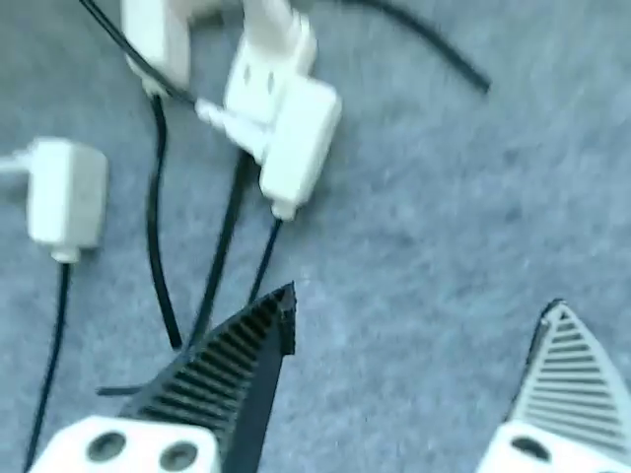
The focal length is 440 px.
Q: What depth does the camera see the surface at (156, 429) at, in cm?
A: 7.6 centimetres
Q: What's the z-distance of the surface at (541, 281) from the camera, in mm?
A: 184 millimetres
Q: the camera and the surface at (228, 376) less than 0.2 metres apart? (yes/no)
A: yes
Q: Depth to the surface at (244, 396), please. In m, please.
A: 0.090 metres
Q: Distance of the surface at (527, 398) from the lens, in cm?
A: 8.4 centimetres
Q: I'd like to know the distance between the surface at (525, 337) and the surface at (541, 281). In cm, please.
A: 2.4 centimetres
